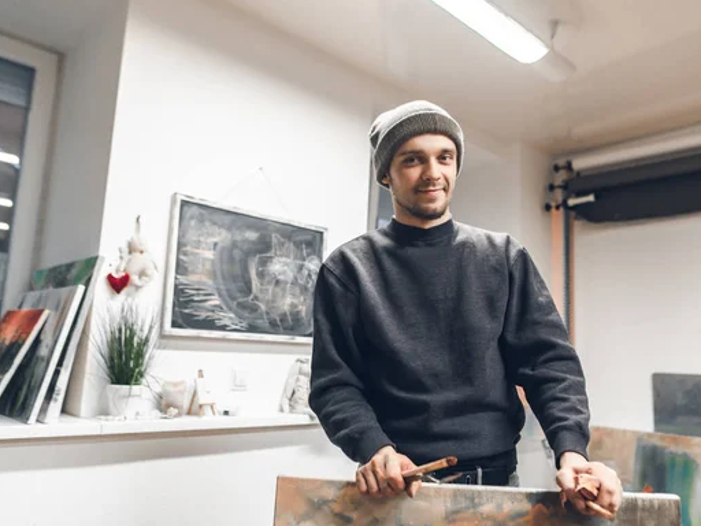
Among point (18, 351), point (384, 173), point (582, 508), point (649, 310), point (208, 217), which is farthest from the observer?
point (649, 310)

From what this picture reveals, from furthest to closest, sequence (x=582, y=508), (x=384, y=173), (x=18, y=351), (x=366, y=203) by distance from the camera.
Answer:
(x=366, y=203)
(x=18, y=351)
(x=384, y=173)
(x=582, y=508)

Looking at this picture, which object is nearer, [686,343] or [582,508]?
[582,508]

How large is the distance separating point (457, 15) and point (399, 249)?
1141 millimetres

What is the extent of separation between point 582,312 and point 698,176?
3.14ft

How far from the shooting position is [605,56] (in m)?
2.32

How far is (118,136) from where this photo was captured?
1.76 metres

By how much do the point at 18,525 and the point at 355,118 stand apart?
6.10ft

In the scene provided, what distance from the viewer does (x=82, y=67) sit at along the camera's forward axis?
80.0 inches

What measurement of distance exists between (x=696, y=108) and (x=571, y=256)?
1012mm

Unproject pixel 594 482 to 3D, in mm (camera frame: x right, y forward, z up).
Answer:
(329, 753, -296)

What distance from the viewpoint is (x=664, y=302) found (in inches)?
116

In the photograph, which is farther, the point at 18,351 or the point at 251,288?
the point at 251,288

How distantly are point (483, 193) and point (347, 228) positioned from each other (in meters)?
1.30

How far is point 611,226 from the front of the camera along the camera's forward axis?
319 centimetres

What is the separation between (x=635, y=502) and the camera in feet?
2.61

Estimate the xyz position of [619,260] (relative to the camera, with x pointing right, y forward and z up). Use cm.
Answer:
(151, 314, 1)

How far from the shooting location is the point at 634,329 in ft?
9.97

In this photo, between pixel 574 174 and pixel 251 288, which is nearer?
pixel 251 288

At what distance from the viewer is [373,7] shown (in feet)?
6.67

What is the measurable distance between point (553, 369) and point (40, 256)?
1.84 m

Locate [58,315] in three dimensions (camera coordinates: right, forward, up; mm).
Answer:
(-816, 1598, -147)

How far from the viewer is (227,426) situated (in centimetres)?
176
